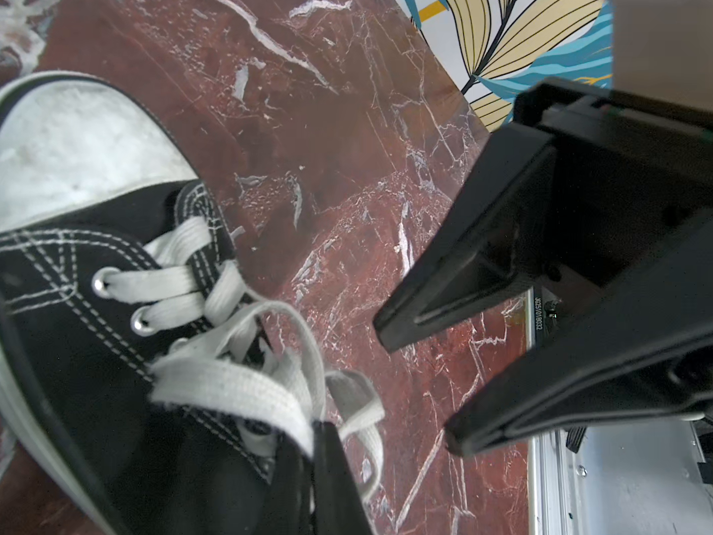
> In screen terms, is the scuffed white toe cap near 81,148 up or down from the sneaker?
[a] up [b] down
[a] up
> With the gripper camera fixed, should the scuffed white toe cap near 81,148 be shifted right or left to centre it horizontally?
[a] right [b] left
[a] right
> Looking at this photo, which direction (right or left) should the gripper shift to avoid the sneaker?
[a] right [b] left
[a] right
